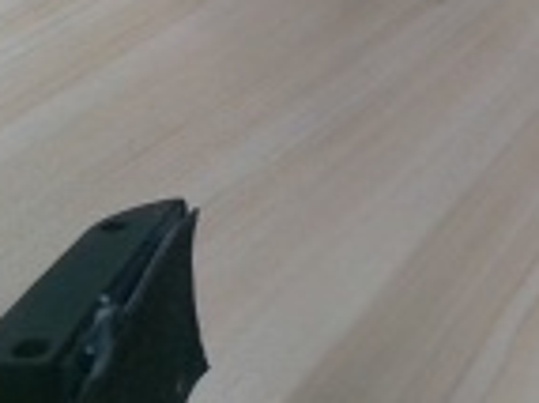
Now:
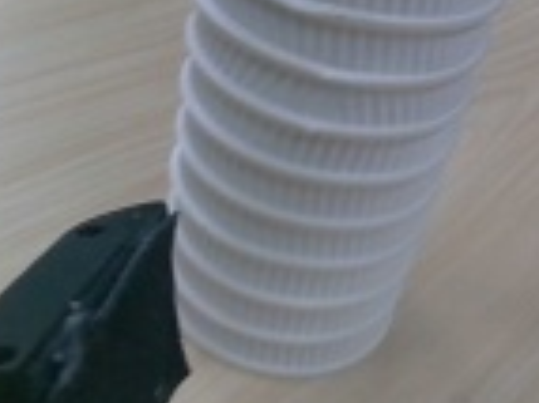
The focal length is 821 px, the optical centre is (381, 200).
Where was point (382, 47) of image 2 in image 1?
out of view
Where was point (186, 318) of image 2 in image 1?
out of view
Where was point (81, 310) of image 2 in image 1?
on the gripper
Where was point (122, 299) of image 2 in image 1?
on the gripper
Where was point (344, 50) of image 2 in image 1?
out of view
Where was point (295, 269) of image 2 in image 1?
out of view
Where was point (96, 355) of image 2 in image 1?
on the gripper
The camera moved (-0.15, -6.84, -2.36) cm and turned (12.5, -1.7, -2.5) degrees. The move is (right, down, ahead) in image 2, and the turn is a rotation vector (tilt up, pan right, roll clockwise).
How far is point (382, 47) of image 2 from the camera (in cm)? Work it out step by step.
In image 1: out of view, so can't triangulate
Depth ≈ 18.6 cm
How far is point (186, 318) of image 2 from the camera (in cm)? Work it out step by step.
In image 1: out of view, so can't triangulate
Depth ≈ 24.9 cm
